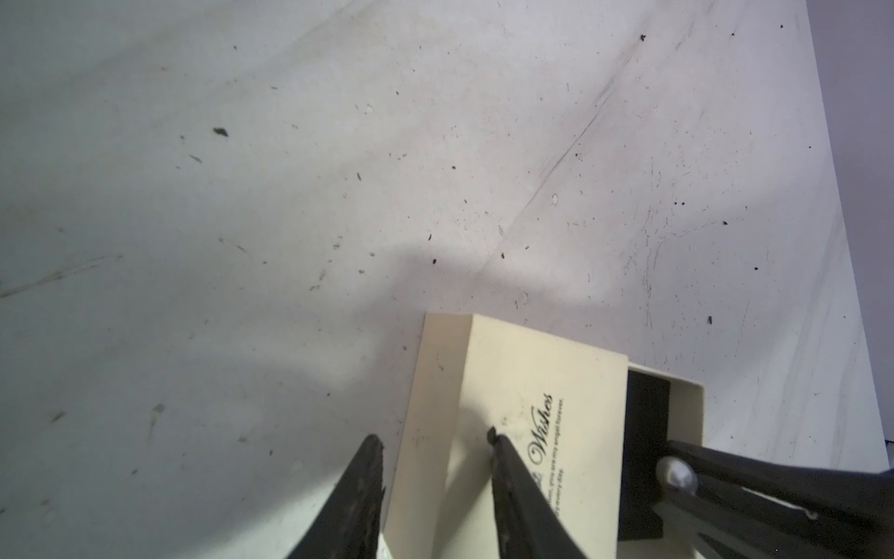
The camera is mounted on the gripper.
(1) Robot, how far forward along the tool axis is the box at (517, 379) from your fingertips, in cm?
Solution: 1.5 cm
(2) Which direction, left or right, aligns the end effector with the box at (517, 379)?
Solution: Right
